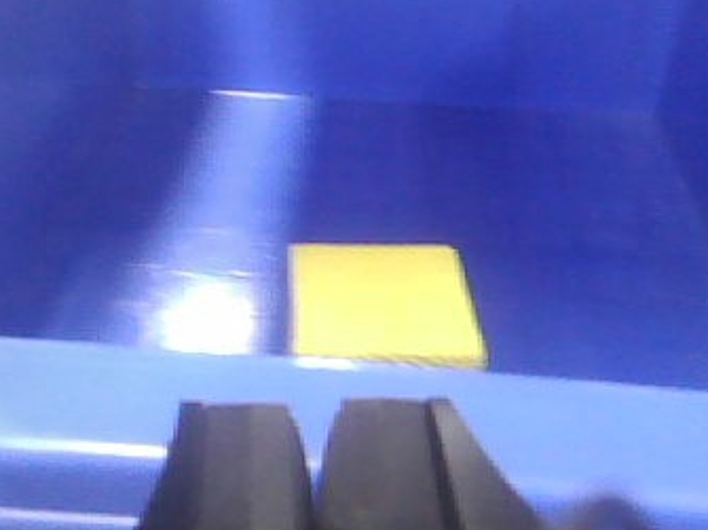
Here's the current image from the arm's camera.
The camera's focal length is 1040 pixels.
Operator: Which object has the greater depth, the surface at (459,417) or the surface at (620,115)? Reply in plain English.
Robot: The farther one is the surface at (620,115).
Operator: Compute the norm of the vector from the surface at (620,115) to the surface at (132,275). (Unit: centimeters) Reply in plain English.
Robot: Approximately 30.5 centimeters.
Operator: Estimate the camera's range to the surface at (210,60). (Unit: centimeters) Reply in plain English.
Robot: Somewhere near 59.2 centimeters.
Operator: The surface at (123,252) further away than the surface at (115,93)?
Robot: No
Operator: Out of the surface at (132,275) and the surface at (392,7), which one is the farther away? Reply in plain English.
Robot: the surface at (392,7)
